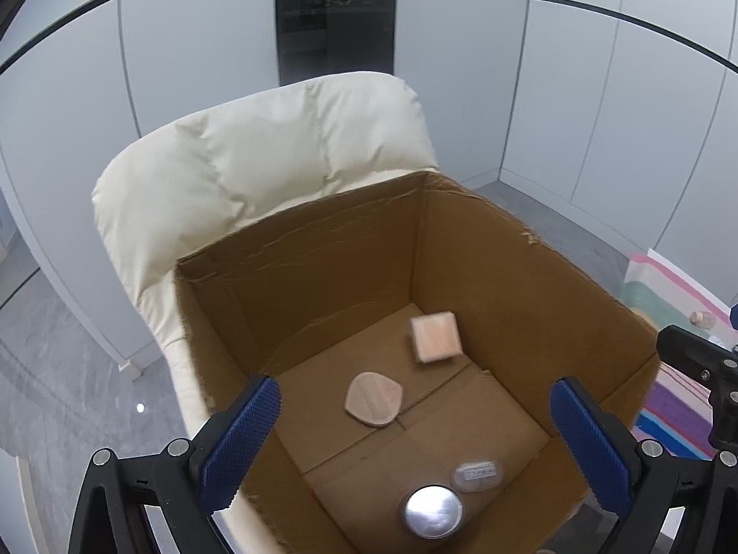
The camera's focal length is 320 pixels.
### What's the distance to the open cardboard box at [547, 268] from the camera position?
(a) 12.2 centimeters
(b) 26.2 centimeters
(b) 26.2 centimeters

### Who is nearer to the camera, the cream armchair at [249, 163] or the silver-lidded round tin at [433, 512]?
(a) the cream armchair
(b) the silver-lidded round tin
(b) the silver-lidded round tin

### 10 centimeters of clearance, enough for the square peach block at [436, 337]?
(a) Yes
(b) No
(a) Yes

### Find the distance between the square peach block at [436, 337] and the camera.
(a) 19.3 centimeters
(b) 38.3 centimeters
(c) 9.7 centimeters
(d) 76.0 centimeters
(b) 38.3 centimeters

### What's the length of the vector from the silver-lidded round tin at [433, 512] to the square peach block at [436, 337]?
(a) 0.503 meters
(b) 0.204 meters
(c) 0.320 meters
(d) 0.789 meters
(b) 0.204 meters

